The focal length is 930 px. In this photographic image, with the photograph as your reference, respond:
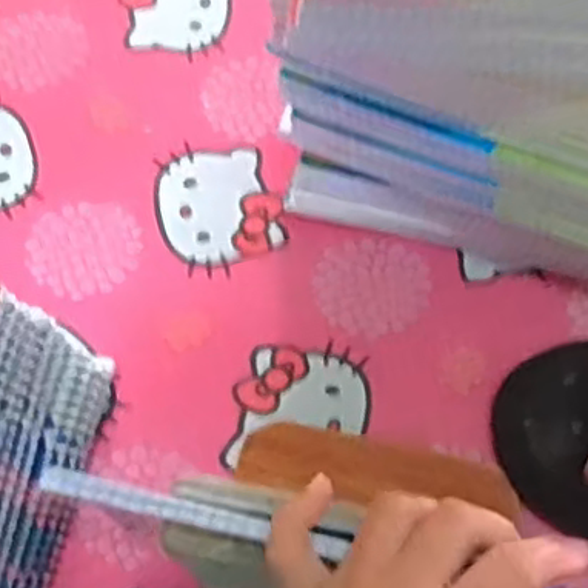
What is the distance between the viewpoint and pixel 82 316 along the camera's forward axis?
549 millimetres

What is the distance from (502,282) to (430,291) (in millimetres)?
42

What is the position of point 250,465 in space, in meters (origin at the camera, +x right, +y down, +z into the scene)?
(-0.023, 0.092, 0.497)

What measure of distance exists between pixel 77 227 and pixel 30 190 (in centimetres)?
4.2

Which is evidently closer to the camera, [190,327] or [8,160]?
[190,327]

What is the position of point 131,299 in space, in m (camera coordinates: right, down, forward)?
(-0.093, 0.004, 0.552)

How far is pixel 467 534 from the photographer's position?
12.17 inches

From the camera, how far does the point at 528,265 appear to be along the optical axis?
1.750 ft

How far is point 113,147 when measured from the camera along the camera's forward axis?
1.951ft

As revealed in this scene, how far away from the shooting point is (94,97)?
0.616 meters

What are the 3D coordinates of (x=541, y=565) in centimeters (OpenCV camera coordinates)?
(8.3, 9.1, 30.4)

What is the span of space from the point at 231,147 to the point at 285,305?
0.114m

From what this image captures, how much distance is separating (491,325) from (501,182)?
9.8cm

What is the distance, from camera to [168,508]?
342 mm

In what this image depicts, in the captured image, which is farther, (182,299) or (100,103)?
(100,103)

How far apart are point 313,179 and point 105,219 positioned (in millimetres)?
131

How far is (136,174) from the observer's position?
58.3 cm

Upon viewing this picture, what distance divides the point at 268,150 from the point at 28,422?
0.750 ft

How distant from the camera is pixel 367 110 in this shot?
0.469 metres

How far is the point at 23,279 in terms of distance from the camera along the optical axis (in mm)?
559
